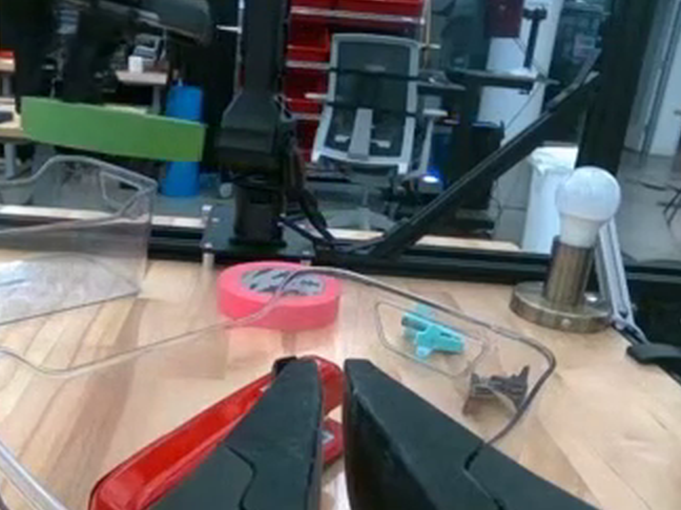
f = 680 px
Moving forward 230 millimetres along where it's aimed, does the hand stay short of the green tape? (Y/N) Y
Does the green tape lie left or right of the jaws? Left, judging by the image.
